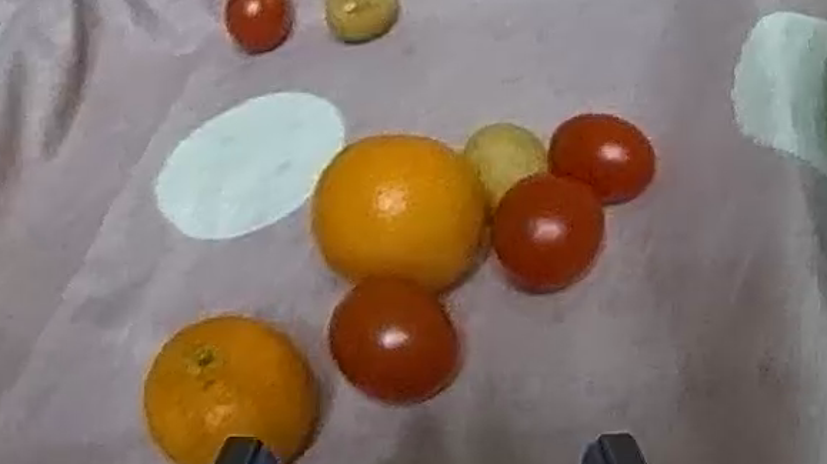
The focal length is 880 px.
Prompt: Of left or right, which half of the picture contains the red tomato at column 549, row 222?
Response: right

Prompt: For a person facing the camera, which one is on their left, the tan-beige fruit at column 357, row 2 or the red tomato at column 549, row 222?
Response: the red tomato

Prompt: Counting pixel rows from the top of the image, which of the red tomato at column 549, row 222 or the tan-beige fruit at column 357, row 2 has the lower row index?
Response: the tan-beige fruit

